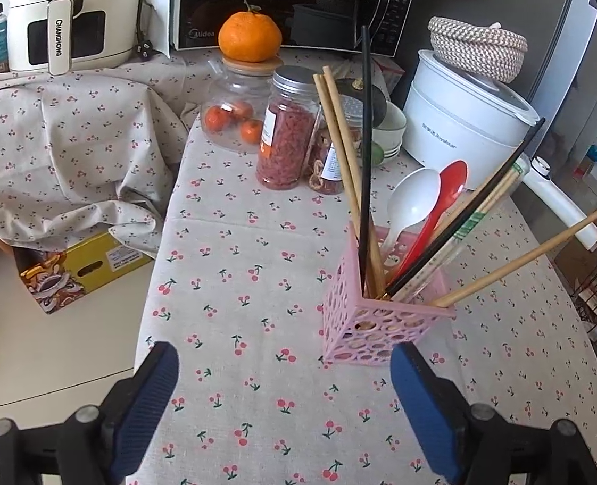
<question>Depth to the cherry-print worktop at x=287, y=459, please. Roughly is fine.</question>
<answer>roughly 20 cm</answer>
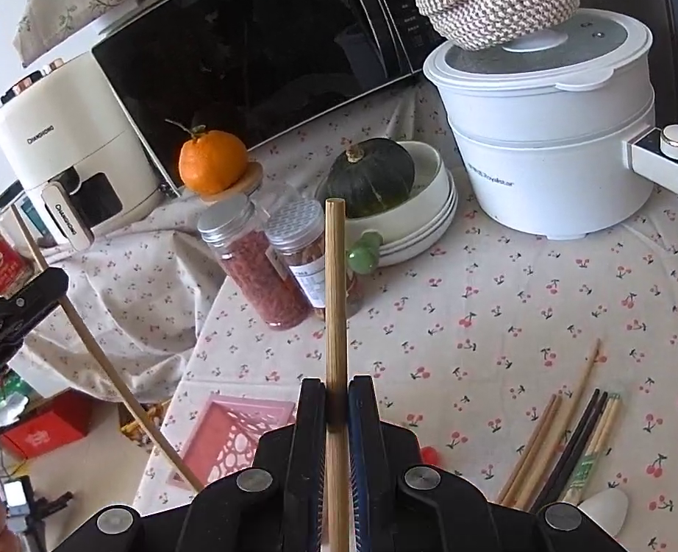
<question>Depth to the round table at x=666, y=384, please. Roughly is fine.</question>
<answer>roughly 27 cm</answer>
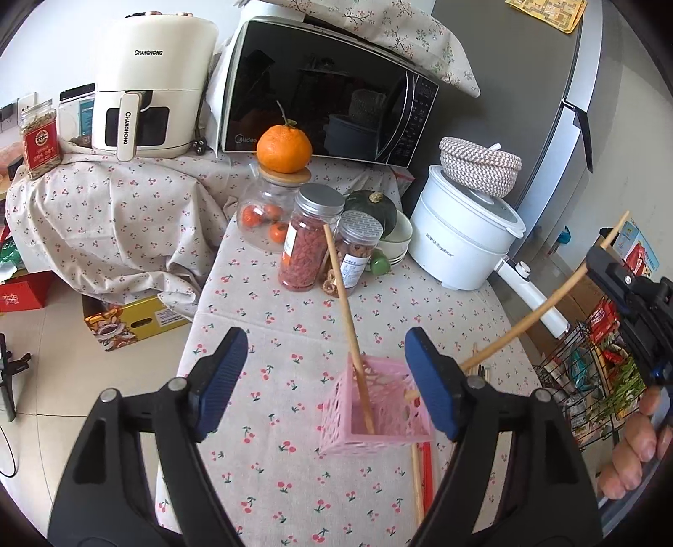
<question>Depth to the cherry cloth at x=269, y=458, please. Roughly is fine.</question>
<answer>roughly 19 cm</answer>
